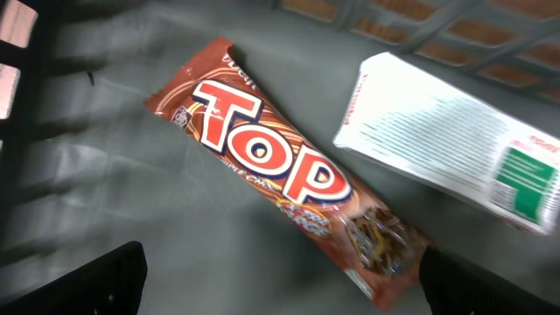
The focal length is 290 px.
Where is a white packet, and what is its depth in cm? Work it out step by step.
Position in the image: (429, 130)
Edges: (438, 188), (477, 99)
Span in the image = √((477 - 438)² + (188 - 99)²) = 97 px
Physical span ≈ 5.2 cm
Distance from the camera = focal length × physical span / span in the image = 290 × 5.2 / 97 = 15.5 cm
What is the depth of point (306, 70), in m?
0.158
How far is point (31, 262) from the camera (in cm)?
15.7
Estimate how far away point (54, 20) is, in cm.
14.0
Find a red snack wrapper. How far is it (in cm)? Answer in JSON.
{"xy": [211, 101], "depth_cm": 13.7}
